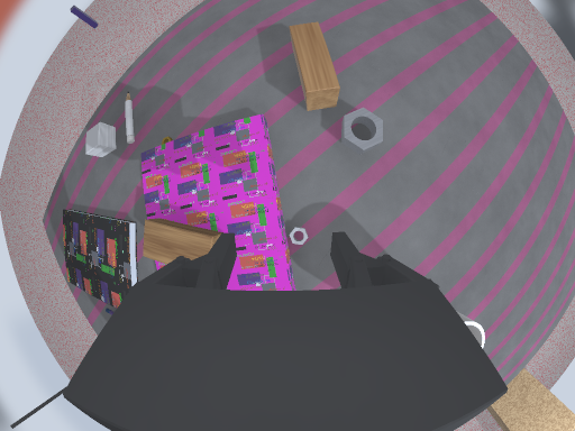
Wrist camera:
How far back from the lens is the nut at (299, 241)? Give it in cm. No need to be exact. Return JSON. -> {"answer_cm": 22}
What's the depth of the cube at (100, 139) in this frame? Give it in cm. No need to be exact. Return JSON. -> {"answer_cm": 22}
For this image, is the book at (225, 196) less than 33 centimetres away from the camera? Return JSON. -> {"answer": true}
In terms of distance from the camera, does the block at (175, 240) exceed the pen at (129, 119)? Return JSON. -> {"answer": false}
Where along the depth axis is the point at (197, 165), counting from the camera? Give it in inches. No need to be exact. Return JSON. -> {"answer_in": 8}
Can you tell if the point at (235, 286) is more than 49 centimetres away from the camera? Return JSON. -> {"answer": false}
